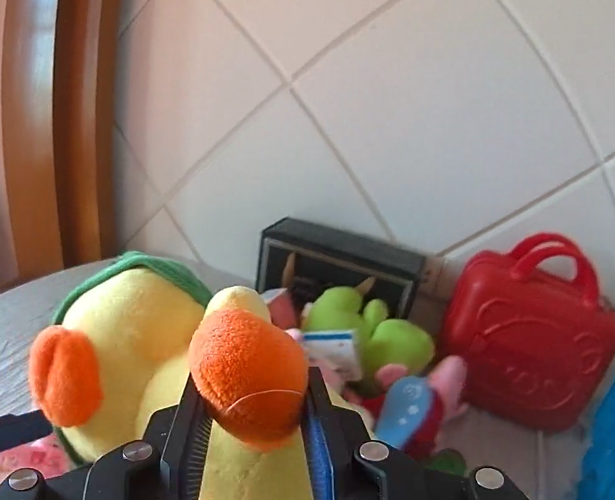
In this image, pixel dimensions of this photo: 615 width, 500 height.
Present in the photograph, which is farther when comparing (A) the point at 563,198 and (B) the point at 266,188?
(B) the point at 266,188

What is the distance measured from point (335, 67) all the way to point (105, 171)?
1.882ft

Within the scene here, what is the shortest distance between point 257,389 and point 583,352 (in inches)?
21.94

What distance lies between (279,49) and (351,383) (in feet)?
1.936

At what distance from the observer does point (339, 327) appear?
52.9 centimetres

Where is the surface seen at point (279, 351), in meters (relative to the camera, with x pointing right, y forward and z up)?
(-0.008, 0.110, -0.030)

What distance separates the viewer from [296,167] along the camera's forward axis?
72.6 centimetres

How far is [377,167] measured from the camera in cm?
67.2

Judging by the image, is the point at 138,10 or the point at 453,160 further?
the point at 138,10

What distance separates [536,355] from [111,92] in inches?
38.41

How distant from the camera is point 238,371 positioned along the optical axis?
0.336 feet

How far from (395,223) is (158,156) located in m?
0.548

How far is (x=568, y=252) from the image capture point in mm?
480

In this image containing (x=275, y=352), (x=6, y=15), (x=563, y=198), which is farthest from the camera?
(x=6, y=15)

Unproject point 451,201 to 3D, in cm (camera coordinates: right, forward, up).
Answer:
(25.2, 64.1, 8.6)

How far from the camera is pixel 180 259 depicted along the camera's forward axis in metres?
0.894

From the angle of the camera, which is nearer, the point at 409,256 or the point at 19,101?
the point at 409,256

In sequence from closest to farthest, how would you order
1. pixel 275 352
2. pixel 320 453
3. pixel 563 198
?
pixel 320 453 → pixel 275 352 → pixel 563 198

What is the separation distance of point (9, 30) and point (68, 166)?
471mm

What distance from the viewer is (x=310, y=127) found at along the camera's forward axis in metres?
0.691

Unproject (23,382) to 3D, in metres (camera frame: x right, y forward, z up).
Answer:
(-0.420, 0.439, -0.195)

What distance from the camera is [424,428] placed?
1.226ft

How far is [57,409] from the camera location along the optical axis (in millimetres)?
126
